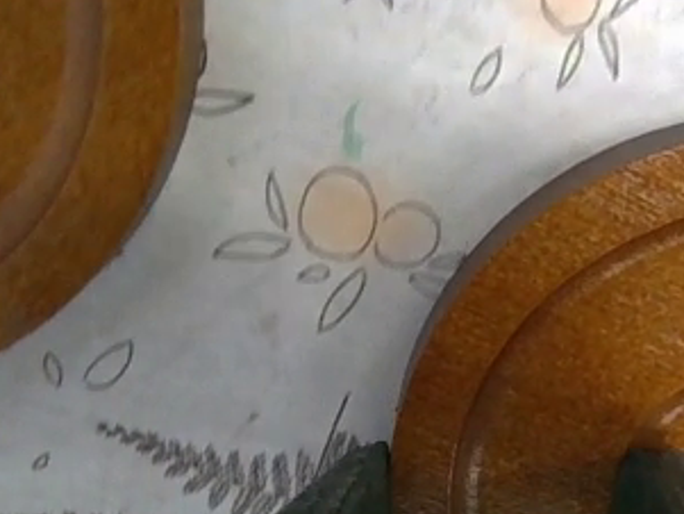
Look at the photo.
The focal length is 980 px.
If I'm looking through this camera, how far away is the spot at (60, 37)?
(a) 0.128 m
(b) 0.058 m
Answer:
(a) 0.128 m
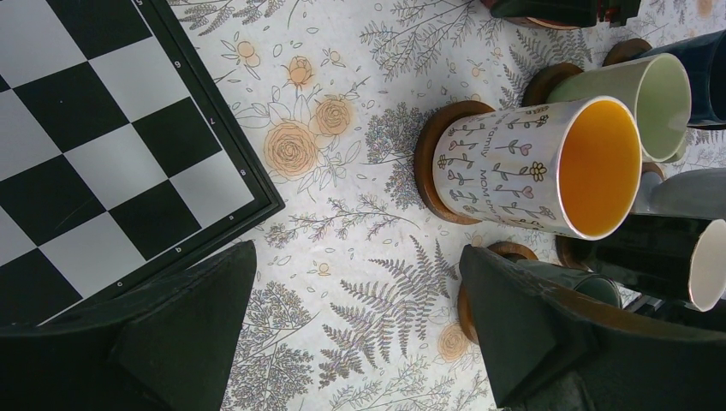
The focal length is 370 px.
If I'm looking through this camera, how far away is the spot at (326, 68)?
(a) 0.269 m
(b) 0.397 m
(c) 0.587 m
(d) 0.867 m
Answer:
(a) 0.269 m
